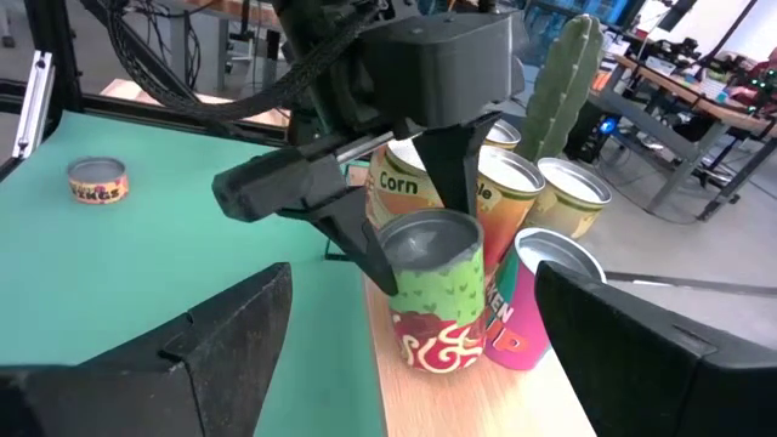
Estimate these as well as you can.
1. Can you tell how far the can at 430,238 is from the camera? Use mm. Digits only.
247
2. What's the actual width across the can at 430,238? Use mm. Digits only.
56
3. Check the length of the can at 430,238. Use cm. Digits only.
10.3
